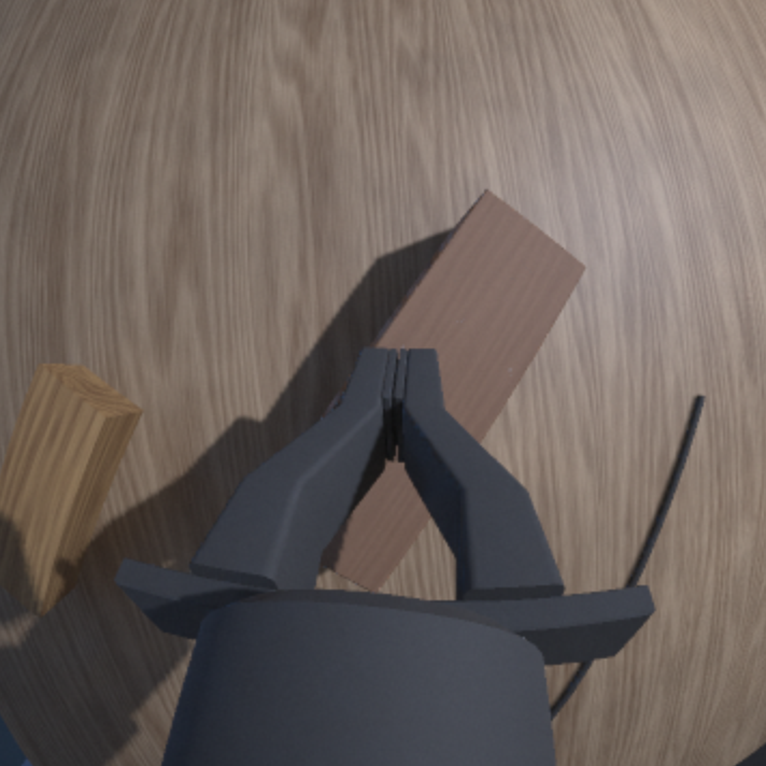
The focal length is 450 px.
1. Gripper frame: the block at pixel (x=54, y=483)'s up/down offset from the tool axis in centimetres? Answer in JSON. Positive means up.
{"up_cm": -3.1}
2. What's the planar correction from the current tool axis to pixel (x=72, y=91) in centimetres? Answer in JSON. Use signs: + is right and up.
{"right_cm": -18.4, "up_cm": 11.0}
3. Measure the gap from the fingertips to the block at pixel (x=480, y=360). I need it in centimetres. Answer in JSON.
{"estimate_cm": 3.0}
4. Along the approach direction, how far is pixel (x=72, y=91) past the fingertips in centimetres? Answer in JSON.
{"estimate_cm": 9.6}
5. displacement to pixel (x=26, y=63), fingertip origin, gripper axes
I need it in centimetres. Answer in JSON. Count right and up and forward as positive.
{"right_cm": -23.2, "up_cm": 14.0, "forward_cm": 10.4}
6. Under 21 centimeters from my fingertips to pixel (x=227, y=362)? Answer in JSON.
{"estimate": true}
